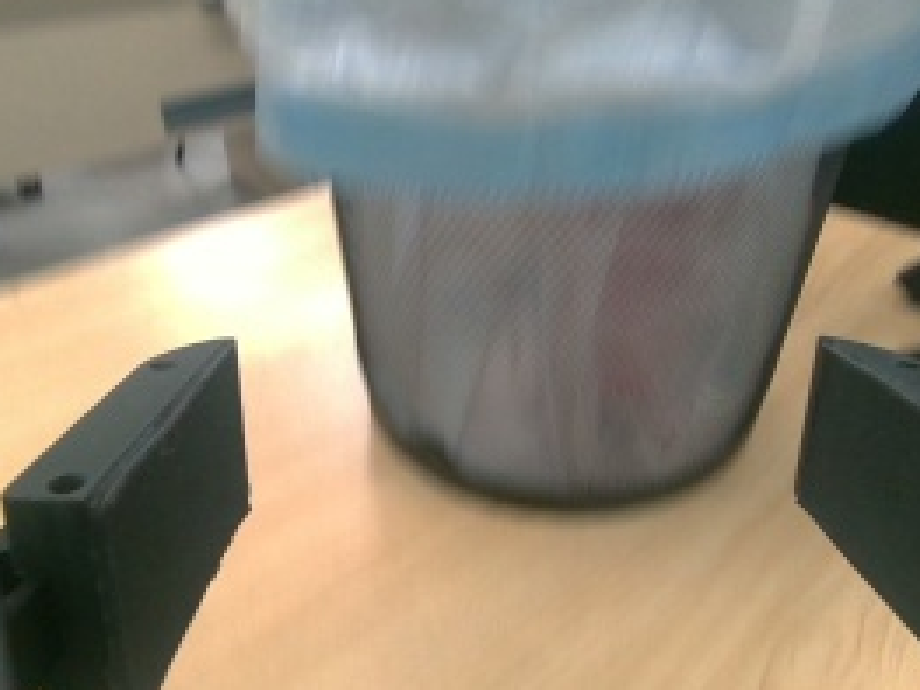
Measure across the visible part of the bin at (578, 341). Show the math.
True size ≈ 16.9 cm
Opposite edges: (361, 353), (784, 325)
Size in pixels = √((784 - 361)² + (353 - 325)²) = 424 px
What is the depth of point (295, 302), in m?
0.462
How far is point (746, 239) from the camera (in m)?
0.250
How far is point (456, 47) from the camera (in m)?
0.192
